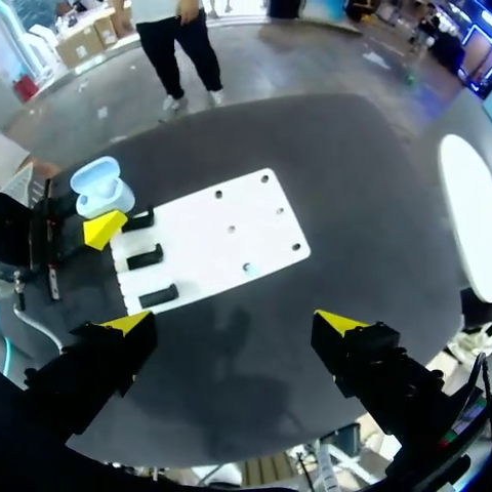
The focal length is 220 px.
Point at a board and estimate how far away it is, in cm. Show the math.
Pixel: (219, 228)
Edges: (187, 196), (223, 291)
Span in pixels = sqrt((223 - 187)^2 + (291 - 196)^2) = 102 px
True span: about 15.8 cm
Distance from the camera = focal length * true span / span in pixels = 220 * 15.8 / 102 = 34.1 cm
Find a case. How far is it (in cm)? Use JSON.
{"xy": [99, 189], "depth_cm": 15.1}
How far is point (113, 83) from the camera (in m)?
1.340
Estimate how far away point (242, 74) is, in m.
1.304
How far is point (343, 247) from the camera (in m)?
0.328
